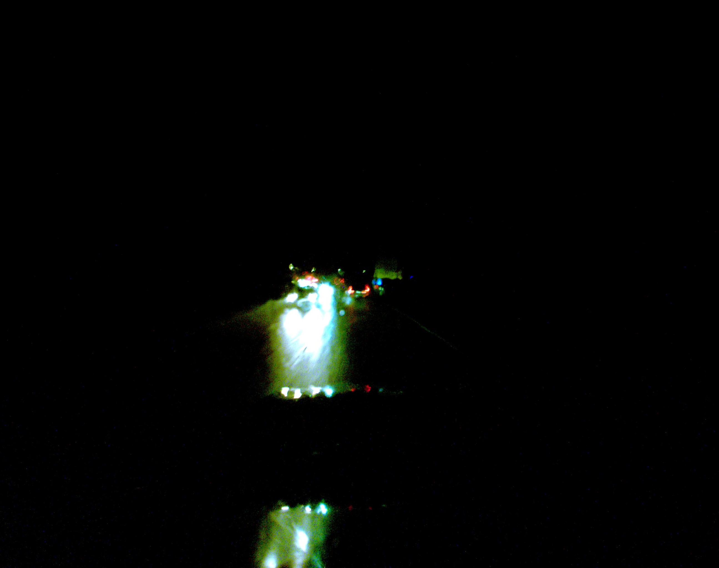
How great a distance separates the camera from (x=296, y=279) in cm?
3037

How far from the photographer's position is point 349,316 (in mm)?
12278

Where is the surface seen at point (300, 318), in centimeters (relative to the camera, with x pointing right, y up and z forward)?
(-283, -157, 1182)

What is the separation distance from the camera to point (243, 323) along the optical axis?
1076 centimetres

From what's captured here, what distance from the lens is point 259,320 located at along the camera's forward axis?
11721 mm

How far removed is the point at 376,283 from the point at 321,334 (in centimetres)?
3295

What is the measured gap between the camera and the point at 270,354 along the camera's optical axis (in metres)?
6.01

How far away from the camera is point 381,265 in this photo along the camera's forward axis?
134 ft

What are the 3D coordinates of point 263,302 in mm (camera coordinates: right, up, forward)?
(-8744, -1702, 23275)

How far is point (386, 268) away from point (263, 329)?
32714 mm

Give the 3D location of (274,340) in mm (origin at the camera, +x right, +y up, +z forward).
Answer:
(-2458, -1561, 7314)

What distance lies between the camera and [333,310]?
1520cm

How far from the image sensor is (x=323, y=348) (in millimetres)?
6341

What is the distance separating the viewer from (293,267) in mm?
30525
